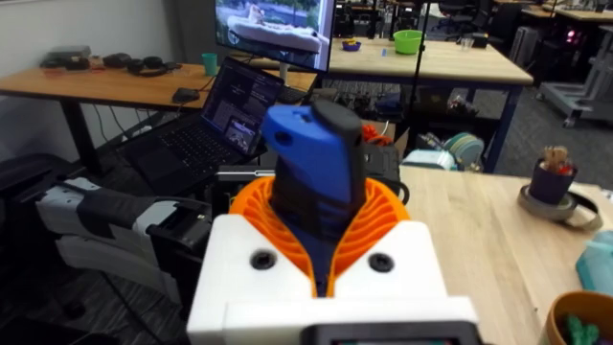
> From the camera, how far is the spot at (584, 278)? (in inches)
22.8 in
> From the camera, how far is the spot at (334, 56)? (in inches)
85.2 in
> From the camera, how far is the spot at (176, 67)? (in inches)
71.2 in
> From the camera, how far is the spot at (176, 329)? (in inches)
53.2 in
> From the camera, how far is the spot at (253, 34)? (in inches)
58.4 in
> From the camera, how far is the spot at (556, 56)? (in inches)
150.2 in
